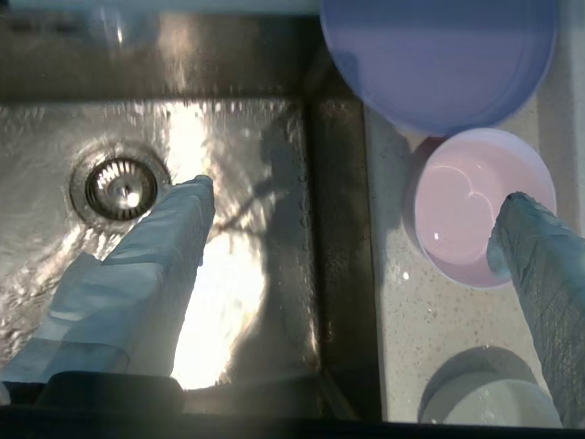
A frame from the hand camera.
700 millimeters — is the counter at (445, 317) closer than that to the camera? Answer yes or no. yes
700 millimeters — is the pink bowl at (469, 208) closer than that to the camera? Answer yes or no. yes
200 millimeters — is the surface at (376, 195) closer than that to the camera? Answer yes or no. no
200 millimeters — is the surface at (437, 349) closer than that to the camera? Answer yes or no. no
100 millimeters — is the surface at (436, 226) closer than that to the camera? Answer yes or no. no
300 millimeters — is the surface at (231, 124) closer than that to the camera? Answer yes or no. no
